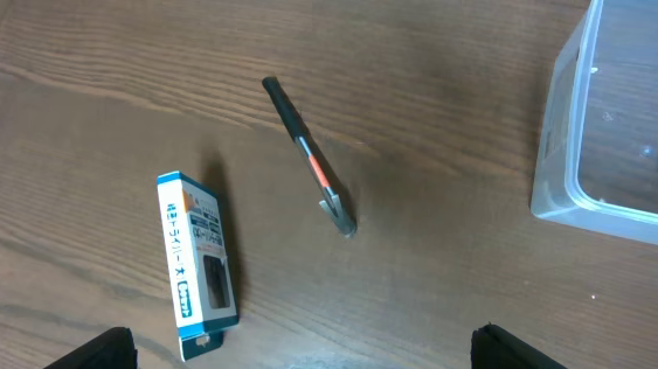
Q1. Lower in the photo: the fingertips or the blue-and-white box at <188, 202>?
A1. the fingertips

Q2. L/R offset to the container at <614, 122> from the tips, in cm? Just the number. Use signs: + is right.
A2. 27.4

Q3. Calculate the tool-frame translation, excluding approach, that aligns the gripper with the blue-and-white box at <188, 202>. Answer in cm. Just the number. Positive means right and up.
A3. (-10.4, -5.9)

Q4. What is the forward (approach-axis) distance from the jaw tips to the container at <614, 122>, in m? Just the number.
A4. 0.274

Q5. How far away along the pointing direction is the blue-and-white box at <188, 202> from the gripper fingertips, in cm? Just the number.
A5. 21.3

